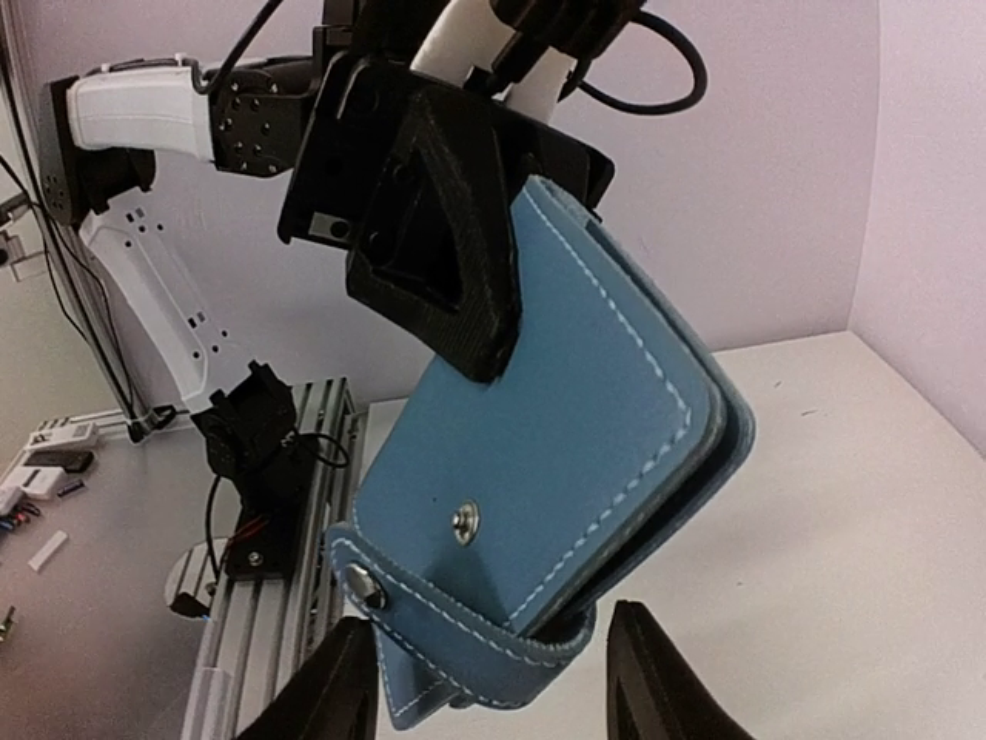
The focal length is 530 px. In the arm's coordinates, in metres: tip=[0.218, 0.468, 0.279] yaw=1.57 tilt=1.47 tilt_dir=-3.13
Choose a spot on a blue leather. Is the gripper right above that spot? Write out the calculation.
Blue leather: at (610, 427)
Where the gripper would land: (478, 641)
Gap right in the image ~ 0.023 m
Gap up in the image ~ 0.001 m
Image right, in the arm's axes = (cos(yaw), sin(yaw)) = (cos(1.57), sin(1.57)) = (0.001, 1.000)
Image up, in the arm's axes = (-sin(yaw), cos(yaw)) = (-1.000, 0.001)
Move = gap right * image right + gap up * image up = 0.023 * (0.001, 1.000) + 0.001 * (-1.000, 0.001) = (-0.001, 0.023) m
Goal = tip + move = (0.218, 0.468) + (-0.001, 0.023) = (0.217, 0.491) m
Length of the move = sqrt((-0.001)**2 + 0.023**2) = 0.023 m
Lined up (within 0.02 m)? 0.023 >= 0.02, so no
